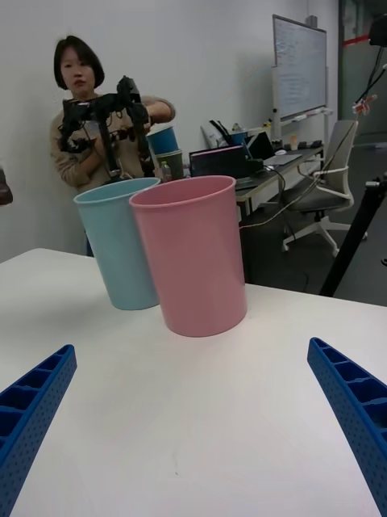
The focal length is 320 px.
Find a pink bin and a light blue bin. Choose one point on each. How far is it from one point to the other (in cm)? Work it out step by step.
Pink bin: pixel (191, 243), depth: about 43.1 cm
Light blue bin: pixel (112, 230), depth: about 53.6 cm
Offset across the image: about 13.6 cm
Depth offset = 53.6 - 43.1 = 10.5 cm
Distance = sqrt(offset across the image^2 + depth offset^2) = sqrt(13.6^2 + 10.5^2) = 17.2 cm
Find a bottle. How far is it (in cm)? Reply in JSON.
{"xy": [167, 174], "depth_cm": 149.8}
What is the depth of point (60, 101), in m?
1.59
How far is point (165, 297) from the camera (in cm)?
49.4
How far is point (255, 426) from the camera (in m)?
0.33
